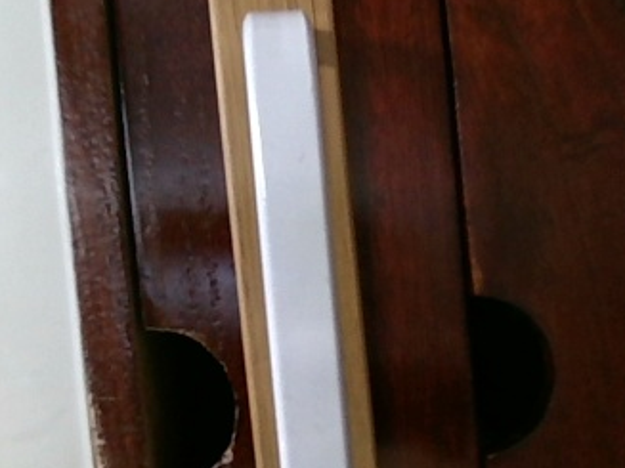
Q: What depth does the camera see the handle at (302, 348) at?
A) 6 cm
B) 15 cm
C) 23 cm
D) 10 cm
A: B
Q: What depth does the camera see the surface at (255, 392) at?
A) 38 cm
B) 8 cm
C) 18 cm
A: C
Q: What depth does the camera see the surface at (148, 264) at?
A) 18 cm
B) 40 cm
A: A
Q: What depth does the camera see the surface at (438, 394) at?
A) 18 cm
B) 40 cm
C) 8 cm
D) 86 cm
A: A
Q: What depth does the camera see the surface at (501, 117) at?
A) 11 cm
B) 18 cm
A: B
Q: What depth does the camera see the surface at (77, 402) at?
A) 40 cm
B) 59 cm
C) 18 cm
D) 27 cm
A: C
Q: Estimate depth: the surface at (453, 157).
A) 18 cm
B) 12 cm
A: A
